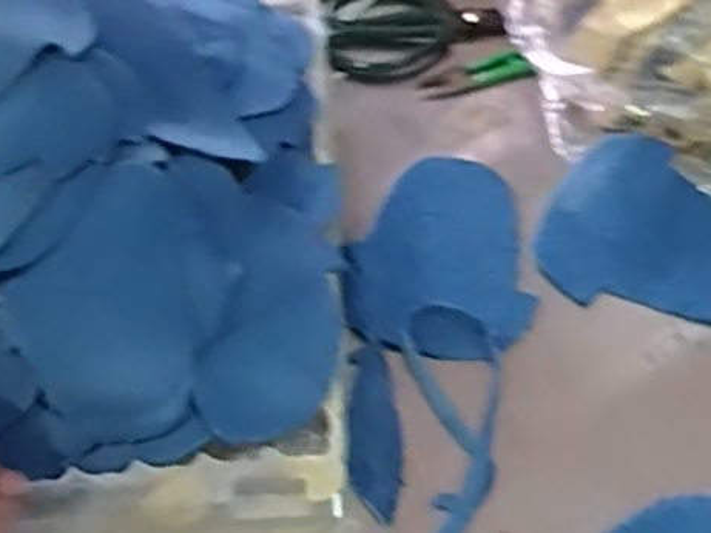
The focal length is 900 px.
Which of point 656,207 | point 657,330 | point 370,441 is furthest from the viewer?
point 657,330

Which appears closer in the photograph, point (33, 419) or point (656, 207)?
point (33, 419)

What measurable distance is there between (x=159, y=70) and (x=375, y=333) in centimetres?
21.5

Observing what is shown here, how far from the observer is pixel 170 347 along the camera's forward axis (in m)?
0.497

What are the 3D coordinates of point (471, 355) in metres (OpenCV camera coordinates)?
(0.070, 0.054, 0.545)

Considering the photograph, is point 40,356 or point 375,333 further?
point 375,333

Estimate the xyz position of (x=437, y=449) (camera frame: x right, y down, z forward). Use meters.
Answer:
(0.046, 0.103, 0.508)

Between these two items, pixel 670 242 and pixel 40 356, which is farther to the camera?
pixel 670 242

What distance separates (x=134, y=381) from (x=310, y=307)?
108mm

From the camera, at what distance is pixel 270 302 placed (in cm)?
51.6

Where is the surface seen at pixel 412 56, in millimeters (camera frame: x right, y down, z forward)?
(46, -169, 725)

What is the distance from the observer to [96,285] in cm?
48.6

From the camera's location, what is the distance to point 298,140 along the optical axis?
61.7cm

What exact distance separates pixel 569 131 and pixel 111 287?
1.143 feet

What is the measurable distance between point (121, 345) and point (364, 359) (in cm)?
14.6

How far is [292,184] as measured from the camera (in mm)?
587

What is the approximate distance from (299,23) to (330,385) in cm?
34.3

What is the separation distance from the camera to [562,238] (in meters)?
0.588

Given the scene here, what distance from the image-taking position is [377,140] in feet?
2.228

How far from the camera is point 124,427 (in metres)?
0.488

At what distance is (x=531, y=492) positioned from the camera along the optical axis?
3.024 ft

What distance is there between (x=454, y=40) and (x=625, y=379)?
40.3 cm

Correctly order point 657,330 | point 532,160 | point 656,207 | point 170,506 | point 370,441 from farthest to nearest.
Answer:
point 657,330 > point 532,160 > point 656,207 > point 370,441 > point 170,506
